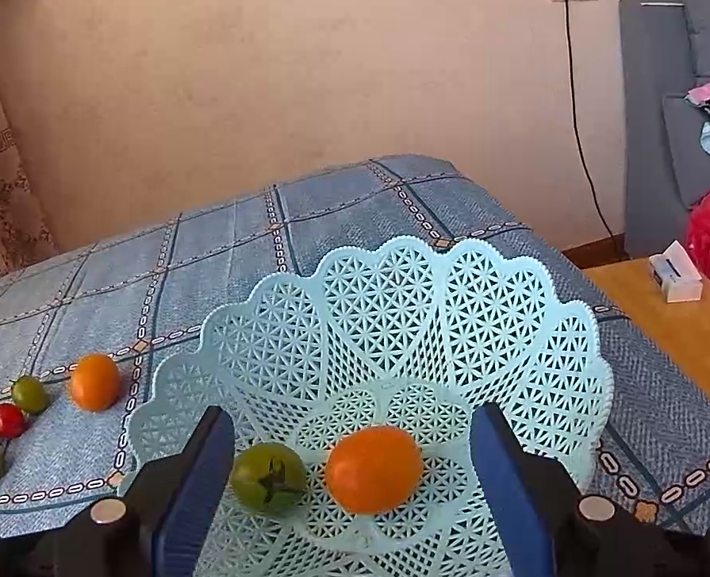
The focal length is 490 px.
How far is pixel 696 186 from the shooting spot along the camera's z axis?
3.674 feet

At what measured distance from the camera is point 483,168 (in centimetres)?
131.6

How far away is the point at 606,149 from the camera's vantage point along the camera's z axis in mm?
1350

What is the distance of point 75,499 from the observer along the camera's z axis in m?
0.239

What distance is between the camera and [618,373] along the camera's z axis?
23.7 cm

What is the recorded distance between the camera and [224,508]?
209 millimetres

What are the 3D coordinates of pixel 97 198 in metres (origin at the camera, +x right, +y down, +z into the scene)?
(-0.678, -0.237, 1.149)

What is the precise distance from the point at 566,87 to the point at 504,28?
263 mm

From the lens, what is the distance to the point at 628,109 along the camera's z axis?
1.258 meters

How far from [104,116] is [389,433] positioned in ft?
3.849

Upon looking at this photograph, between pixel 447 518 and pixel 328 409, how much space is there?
3.78 inches

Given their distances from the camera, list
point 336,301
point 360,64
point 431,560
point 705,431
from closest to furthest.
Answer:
point 431,560, point 705,431, point 336,301, point 360,64

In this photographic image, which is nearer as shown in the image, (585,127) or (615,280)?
(615,280)

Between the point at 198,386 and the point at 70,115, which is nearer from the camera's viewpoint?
the point at 198,386

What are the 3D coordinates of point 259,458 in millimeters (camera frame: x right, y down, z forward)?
(-42, 76, 206)

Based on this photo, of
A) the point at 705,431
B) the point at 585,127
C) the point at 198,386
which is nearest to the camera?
the point at 705,431

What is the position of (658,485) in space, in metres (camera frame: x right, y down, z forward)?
(0.137, 0.089, 0.177)

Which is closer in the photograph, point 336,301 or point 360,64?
point 336,301

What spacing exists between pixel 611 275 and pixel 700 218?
0.388m

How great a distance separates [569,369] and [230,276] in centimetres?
29.8

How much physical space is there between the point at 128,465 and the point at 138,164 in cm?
105.4

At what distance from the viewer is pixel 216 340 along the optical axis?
0.269m

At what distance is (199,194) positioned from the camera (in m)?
1.205
